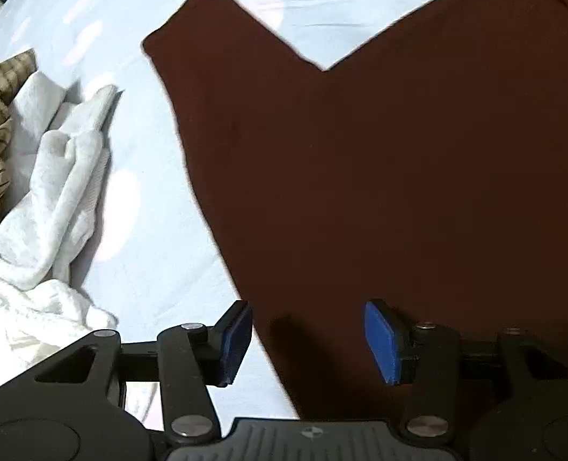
- Is it the point at (x=234, y=272) or the point at (x=6, y=246) that's closer to the camera? Answer in JSON.
- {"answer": "point at (x=234, y=272)"}
- Depth-wise, how much farther is the point at (x=90, y=45) than the point at (x=151, y=352) (m)? Answer in JSON.
- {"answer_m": 0.312}
- Relative to the camera, is the point at (x=380, y=327) nearer than the point at (x=194, y=296)? Answer in JSON.
- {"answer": true}
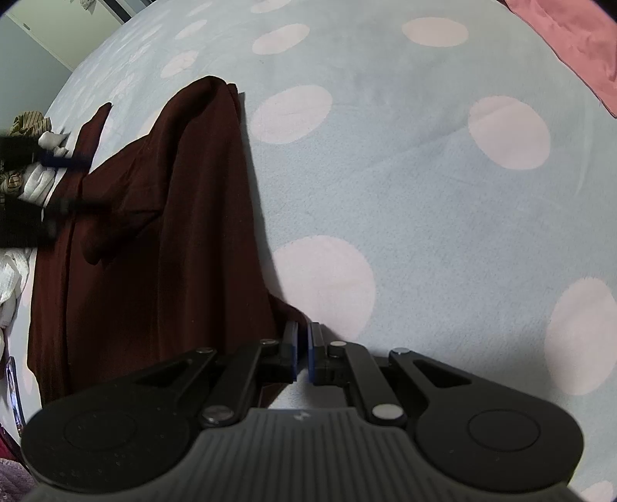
- Is it the pale blue blanket at (x=424, y=185) or the point at (x=216, y=183) that's closer to the camera? Answer in JSON.
- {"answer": "pale blue blanket at (x=424, y=185)"}
- Depth-wise, how much farther is the point at (x=111, y=145) than the point at (x=521, y=328) (m)? Answer in JSON.
- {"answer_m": 0.197}
- Relative to the camera, is the point at (x=420, y=362) nearer than the point at (x=461, y=309)? Answer in JSON.
- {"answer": true}
